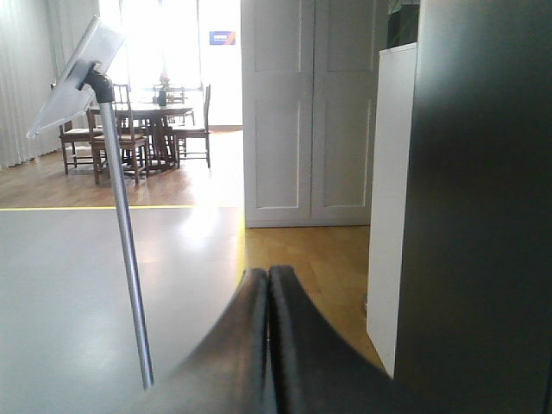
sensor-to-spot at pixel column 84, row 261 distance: 2.50 meters
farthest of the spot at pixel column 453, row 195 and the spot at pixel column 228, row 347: the spot at pixel column 453, row 195
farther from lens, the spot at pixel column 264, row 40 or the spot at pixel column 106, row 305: the spot at pixel column 264, row 40
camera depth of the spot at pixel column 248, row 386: 0.06 meters
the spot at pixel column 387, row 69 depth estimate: 1.48 meters
